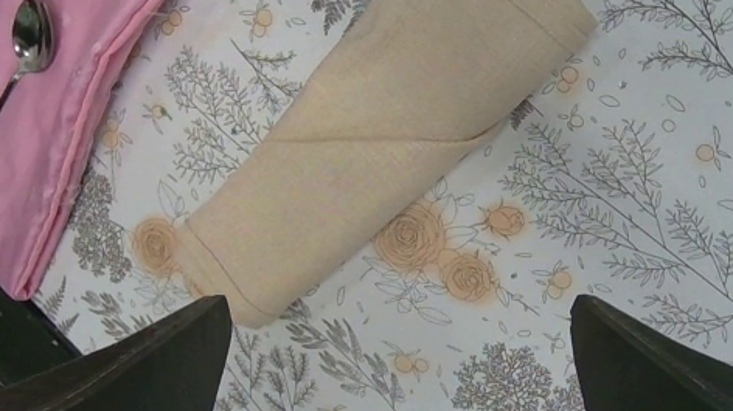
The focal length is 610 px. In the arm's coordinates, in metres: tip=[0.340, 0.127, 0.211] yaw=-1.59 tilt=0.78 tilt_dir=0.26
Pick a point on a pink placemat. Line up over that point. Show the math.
Pink placemat: pixel (11, 213)
Spot straight below the gripper: (496, 221)
Offset right in the picture ≈ -0.334 m
Offset up in the picture ≈ -0.004 m
Picture right, in the arm's axes = (cos(yaw), sin(yaw)) = (cos(-1.59), sin(-1.59)) = (-0.019, -1.000)
Picture up, in the arm's axes = (-sin(yaw), cos(yaw)) = (1.000, -0.019)
Move = offset right × picture right + offset up × picture up = -0.334 × (-0.019, -1.000) + (-0.004) × (1.000, -0.019) = (0.002, 0.334) m
Target = tip + move = (0.340, 0.127) + (0.002, 0.334) = (0.342, 0.461) m
Distance to move = √(0.002² + 0.334²) = 0.334 m
Lined up before the move (within 0.02 m)? 0.334 ≥ 0.02, so no
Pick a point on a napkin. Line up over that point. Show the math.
Napkin: pixel (471, 22)
Spot straight below the gripper: (496, 221)
Offset right in the picture ≈ -0.011 m
Offset up in the picture ≈ 0.101 m
Picture right, in the arm's axes = (cos(yaw), sin(yaw)) = (cos(-1.59), sin(-1.59)) = (-0.019, -1.000)
Picture up, in the arm's axes = (-sin(yaw), cos(yaw)) = (1.000, -0.019)
Move = offset right × picture right + offset up × picture up = -0.011 × (-0.019, -1.000) + 0.101 × (1.000, -0.019) = (0.101, 0.009) m
Target = tip + move = (0.340, 0.127) + (0.101, 0.009) = (0.441, 0.136) m
Distance to move = √(0.101² + 0.009²) = 0.101 m
Lined up before the move (within 0.02 m)? 0.101 ≥ 0.02, so no
